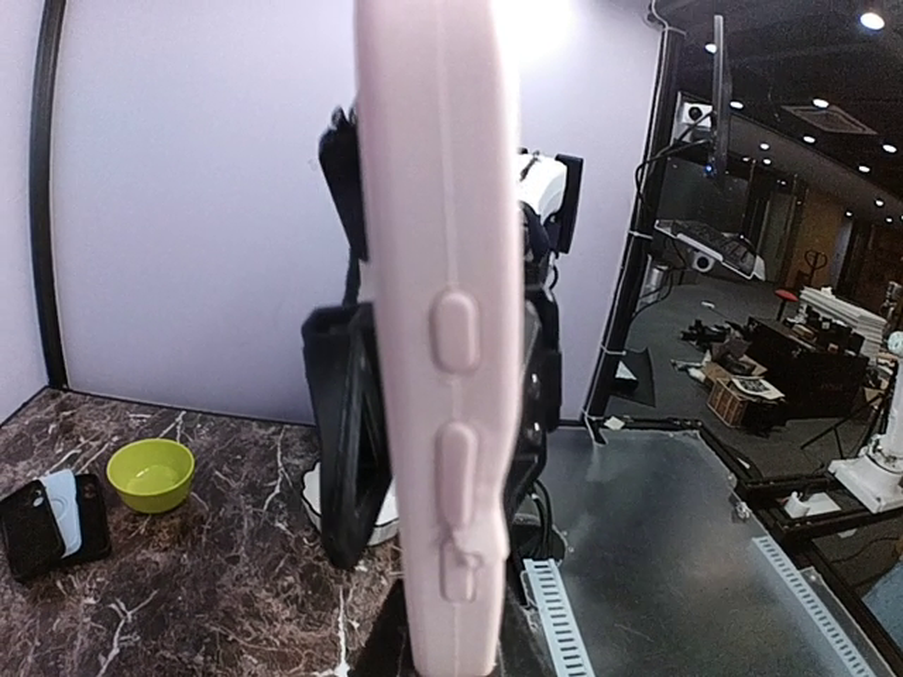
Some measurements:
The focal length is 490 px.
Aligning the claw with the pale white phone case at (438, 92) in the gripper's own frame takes 0.3 centimeters left and 9.1 centimeters up.
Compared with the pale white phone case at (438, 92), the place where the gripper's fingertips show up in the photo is lower.
